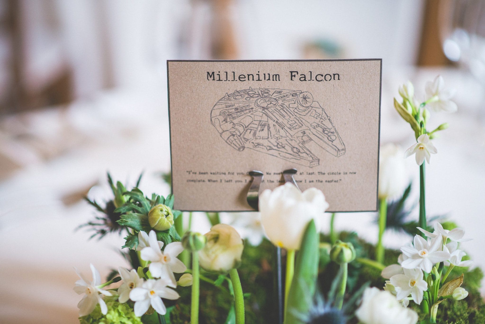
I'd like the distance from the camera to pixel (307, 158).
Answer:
I'd say 35.8 cm.
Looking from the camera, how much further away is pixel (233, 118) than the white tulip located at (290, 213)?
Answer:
That's about 7.3 cm.
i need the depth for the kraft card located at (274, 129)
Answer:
35.5 cm or so.
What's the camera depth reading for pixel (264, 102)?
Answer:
Roughly 35.3 cm from the viewpoint.
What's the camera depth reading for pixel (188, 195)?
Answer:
Maybe 36.8 cm.
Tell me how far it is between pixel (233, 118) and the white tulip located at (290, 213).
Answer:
10.4 cm
